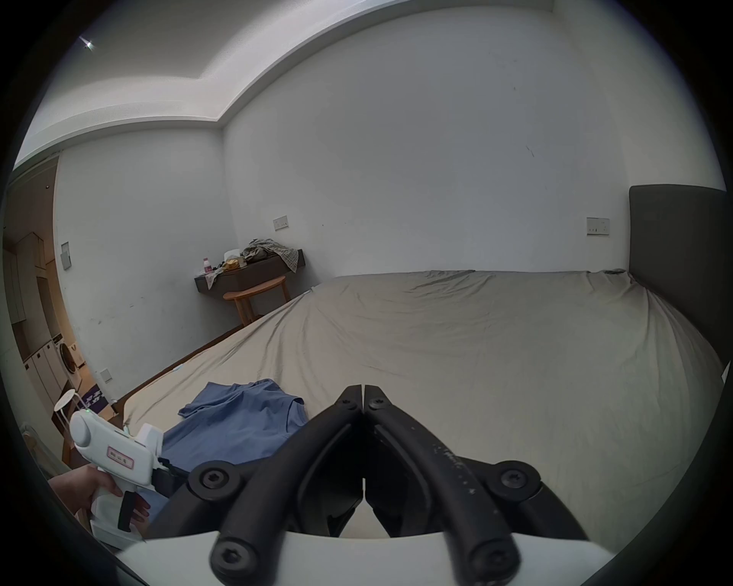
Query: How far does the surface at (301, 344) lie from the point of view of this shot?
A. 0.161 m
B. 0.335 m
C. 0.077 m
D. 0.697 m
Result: D. 0.697 m
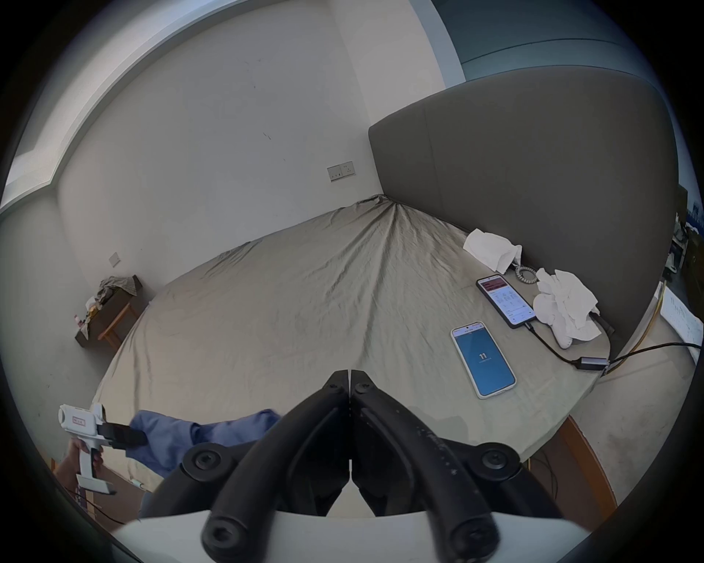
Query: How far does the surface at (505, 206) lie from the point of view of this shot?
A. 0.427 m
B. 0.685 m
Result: A. 0.427 m
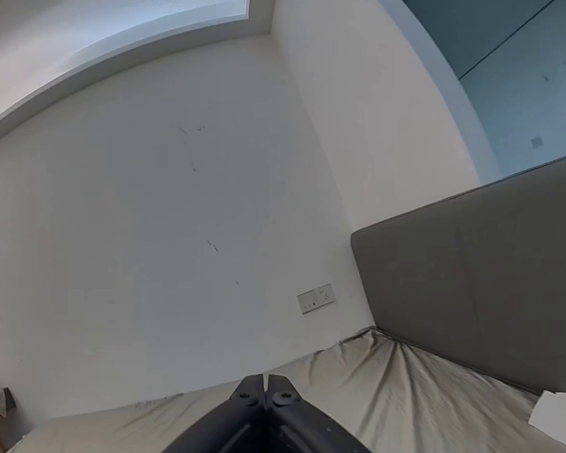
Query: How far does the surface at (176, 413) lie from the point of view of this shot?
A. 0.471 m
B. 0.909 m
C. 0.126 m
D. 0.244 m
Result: B. 0.909 m
